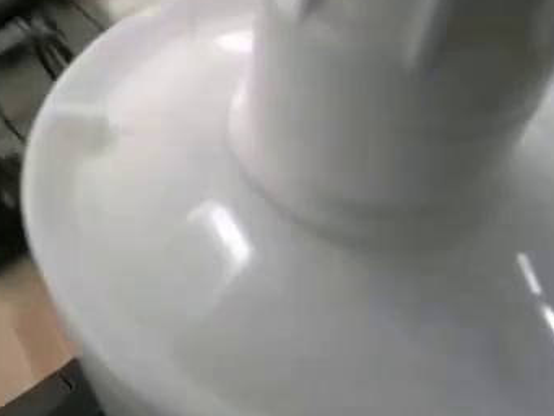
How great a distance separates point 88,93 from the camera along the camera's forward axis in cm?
7.3

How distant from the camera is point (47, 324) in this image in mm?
524

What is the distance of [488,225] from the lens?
6.6 cm

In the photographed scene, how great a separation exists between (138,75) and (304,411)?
0.052m

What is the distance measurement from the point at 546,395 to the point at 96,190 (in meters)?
0.055

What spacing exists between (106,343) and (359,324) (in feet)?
0.090

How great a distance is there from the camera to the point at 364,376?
0.183 feet

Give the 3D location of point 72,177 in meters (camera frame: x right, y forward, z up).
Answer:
(-0.026, 0.065, 0.004)

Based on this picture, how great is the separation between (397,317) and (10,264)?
644 millimetres

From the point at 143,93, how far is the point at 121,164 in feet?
0.042

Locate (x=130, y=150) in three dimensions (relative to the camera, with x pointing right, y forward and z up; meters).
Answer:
(-0.019, 0.068, 0.008)

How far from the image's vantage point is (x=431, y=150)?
60mm

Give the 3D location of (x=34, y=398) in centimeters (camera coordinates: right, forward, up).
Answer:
(-3.1, 6.3, -2.4)

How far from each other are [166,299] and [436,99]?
35 mm

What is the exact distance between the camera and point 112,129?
7.0 centimetres

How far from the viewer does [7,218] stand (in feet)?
1.976

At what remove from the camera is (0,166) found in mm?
596

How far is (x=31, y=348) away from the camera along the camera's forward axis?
0.506m
